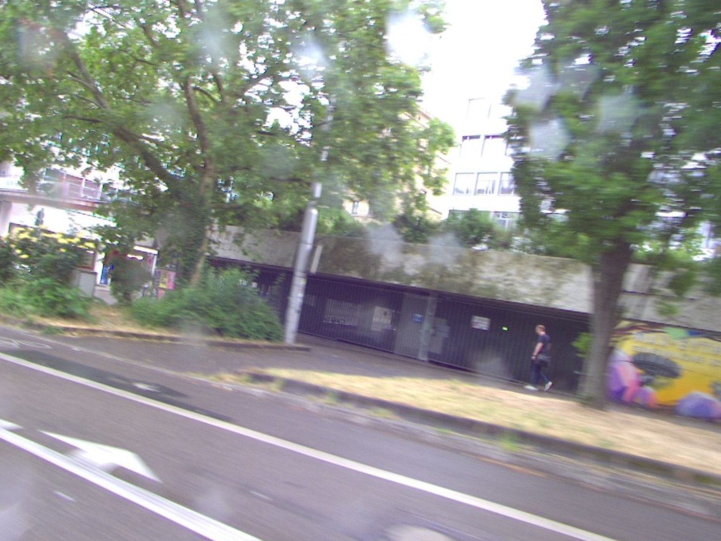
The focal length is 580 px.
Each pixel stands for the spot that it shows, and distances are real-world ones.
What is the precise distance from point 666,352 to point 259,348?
36.4 ft

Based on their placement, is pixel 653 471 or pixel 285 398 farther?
pixel 285 398

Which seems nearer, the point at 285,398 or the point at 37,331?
the point at 285,398

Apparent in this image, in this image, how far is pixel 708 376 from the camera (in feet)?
50.1

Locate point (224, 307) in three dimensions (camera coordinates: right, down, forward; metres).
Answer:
(-3.85, 1.01, 16.24)

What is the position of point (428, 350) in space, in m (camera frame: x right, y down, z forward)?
(2.50, 2.86, 21.53)

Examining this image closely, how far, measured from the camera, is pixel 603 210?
8795mm

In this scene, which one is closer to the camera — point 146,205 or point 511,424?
point 511,424

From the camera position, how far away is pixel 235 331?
16336 millimetres

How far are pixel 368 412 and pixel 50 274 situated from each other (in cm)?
1007

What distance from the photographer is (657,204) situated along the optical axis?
28.5 ft

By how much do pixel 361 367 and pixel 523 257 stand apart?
6624 millimetres

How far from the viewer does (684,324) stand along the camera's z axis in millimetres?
15790

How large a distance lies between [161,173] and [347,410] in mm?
14074

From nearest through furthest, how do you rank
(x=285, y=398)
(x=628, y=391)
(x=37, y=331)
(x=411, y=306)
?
(x=285, y=398)
(x=37, y=331)
(x=628, y=391)
(x=411, y=306)

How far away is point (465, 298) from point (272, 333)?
799 centimetres

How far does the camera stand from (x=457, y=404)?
892cm

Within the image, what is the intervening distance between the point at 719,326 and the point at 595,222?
749cm

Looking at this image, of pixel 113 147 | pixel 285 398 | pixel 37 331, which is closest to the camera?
pixel 285 398

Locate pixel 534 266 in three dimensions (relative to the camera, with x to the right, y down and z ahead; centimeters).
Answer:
(546, -10, 1864)

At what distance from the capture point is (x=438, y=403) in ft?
28.5

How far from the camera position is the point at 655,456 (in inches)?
269

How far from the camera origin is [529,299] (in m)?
18.4
